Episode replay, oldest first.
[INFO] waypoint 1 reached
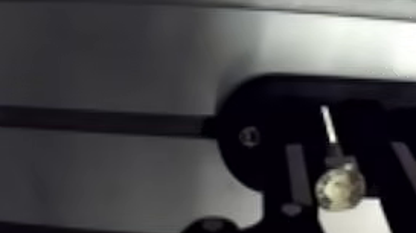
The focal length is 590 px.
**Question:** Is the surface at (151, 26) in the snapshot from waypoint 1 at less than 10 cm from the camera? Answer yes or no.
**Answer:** No

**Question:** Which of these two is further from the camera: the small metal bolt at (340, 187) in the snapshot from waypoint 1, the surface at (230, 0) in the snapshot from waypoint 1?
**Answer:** surface at (230, 0) in the snapshot from waypoint 1

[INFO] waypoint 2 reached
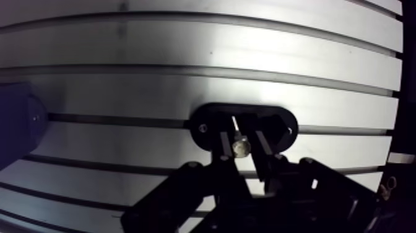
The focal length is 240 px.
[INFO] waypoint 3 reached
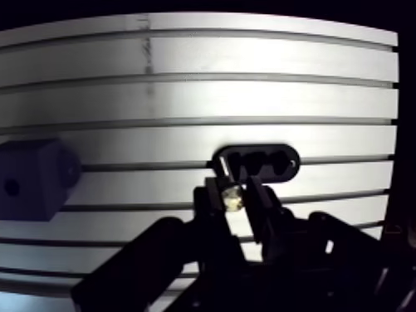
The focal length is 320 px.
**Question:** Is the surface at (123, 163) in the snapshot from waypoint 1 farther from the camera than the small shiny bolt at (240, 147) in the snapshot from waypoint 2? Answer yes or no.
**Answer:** Yes

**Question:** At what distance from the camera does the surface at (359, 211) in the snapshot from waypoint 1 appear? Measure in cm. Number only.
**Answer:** 23

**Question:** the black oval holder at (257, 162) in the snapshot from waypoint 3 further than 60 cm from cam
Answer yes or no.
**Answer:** No

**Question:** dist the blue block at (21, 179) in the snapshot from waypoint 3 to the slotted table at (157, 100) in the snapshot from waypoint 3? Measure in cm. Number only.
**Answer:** 17

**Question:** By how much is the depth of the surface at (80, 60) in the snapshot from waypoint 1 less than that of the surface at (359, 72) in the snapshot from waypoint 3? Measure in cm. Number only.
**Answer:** 15

